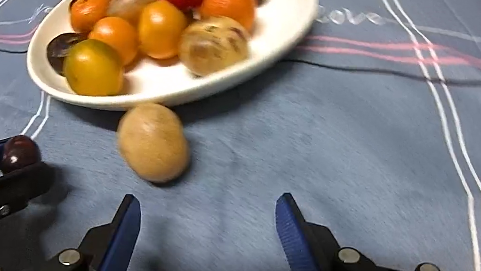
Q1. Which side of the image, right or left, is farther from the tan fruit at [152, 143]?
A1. Right

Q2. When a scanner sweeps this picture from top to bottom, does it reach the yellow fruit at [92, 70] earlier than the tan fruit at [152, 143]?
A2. Yes

